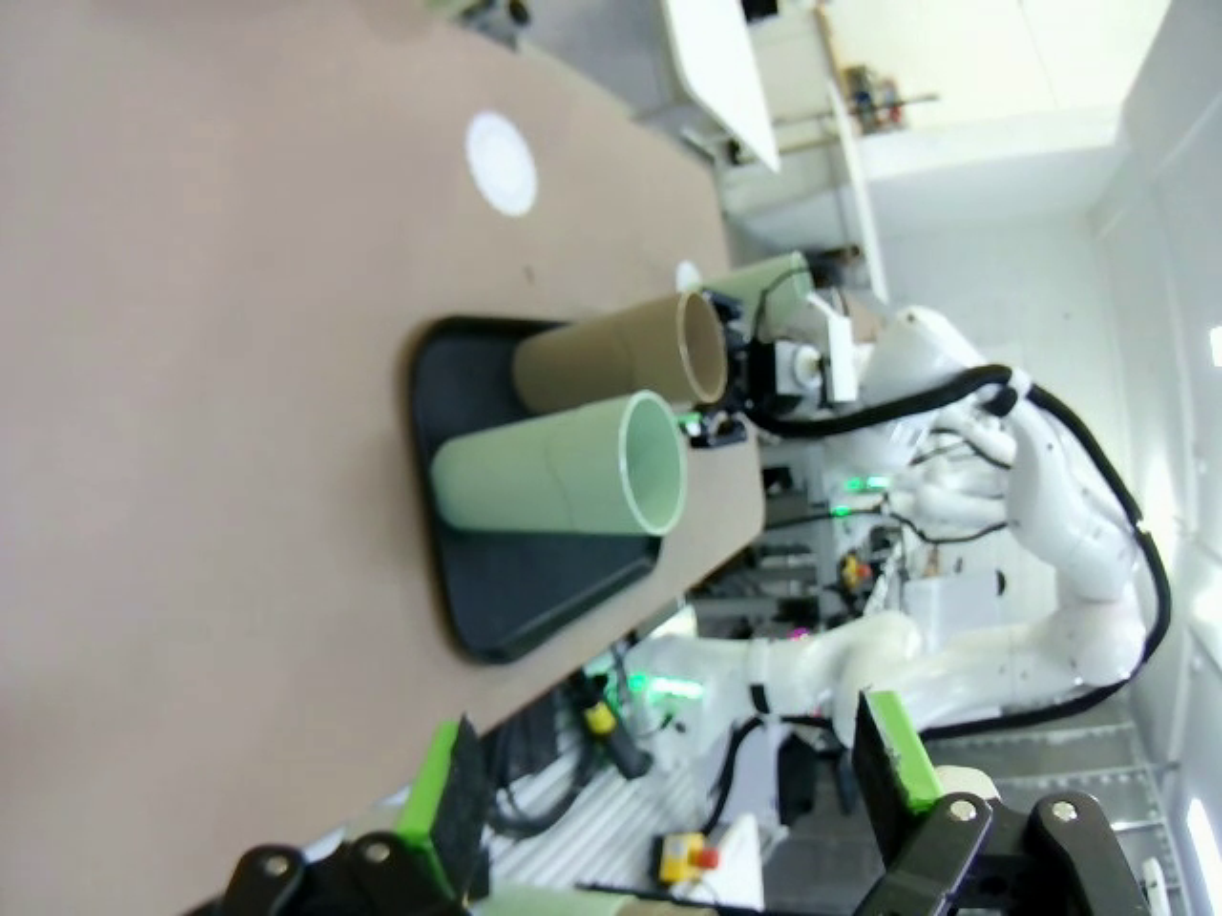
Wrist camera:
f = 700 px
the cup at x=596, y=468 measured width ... 7.3 centimeters
